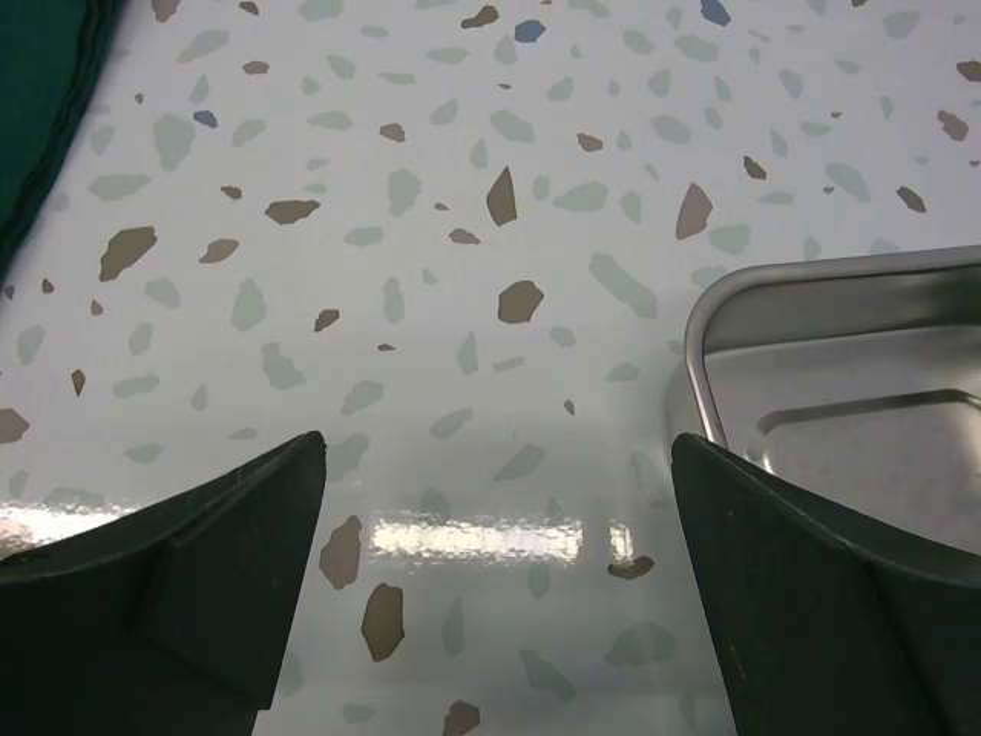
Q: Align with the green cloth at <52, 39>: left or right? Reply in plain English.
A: Compared with the jaws, the green cloth at <52, 39> is off to the left.
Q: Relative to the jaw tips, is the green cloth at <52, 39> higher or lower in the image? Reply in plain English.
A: The green cloth at <52, 39> is higher in the image.
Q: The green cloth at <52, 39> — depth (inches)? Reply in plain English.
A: The distance between the lens and the green cloth at <52, 39> is 9.2 inches.
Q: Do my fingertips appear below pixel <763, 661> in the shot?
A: No.
